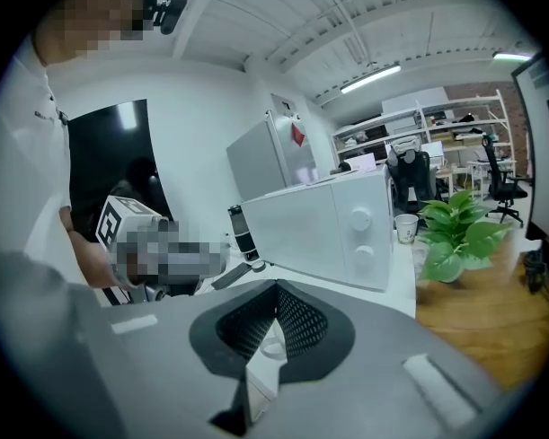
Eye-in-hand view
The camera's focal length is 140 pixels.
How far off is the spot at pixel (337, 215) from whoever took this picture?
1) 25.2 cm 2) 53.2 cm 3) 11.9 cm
1
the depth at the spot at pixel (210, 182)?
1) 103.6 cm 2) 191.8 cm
1
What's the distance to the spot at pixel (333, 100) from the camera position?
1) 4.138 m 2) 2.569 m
2
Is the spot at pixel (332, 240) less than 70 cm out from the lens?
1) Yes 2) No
1
